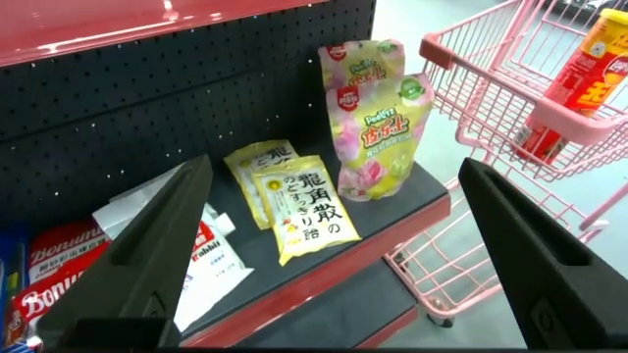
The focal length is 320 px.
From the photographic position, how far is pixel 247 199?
56.5 cm

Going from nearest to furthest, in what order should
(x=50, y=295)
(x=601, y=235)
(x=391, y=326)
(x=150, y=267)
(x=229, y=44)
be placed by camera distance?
(x=150, y=267) < (x=50, y=295) < (x=229, y=44) < (x=391, y=326) < (x=601, y=235)

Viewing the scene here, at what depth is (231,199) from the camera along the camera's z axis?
0.57 meters

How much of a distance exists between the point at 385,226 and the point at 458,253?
69.0cm

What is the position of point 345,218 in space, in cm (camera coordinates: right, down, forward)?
(5.7, 6.0, 53.5)

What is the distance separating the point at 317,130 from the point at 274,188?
19.6cm

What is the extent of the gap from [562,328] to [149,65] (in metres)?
0.53

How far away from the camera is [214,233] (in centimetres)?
48.2

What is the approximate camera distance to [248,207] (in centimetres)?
56.1

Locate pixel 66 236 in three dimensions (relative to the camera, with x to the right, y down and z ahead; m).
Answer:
(-0.395, 0.089, 0.519)

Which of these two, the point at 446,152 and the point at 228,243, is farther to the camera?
the point at 446,152

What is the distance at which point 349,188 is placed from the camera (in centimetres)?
56.3

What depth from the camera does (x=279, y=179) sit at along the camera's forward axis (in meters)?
0.57

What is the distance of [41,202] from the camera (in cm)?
50.5

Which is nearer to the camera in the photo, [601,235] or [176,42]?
[176,42]

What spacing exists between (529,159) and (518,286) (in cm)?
51.1

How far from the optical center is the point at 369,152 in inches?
20.34

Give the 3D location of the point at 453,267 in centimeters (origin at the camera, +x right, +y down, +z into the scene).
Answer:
(46.7, 28.1, 105.5)

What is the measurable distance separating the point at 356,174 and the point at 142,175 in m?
0.37

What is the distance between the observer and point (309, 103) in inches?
25.86

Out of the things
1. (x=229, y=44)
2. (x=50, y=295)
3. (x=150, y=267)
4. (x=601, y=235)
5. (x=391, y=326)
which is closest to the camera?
(x=150, y=267)

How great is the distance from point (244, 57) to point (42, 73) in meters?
0.27

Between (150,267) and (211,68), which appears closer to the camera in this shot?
(150,267)
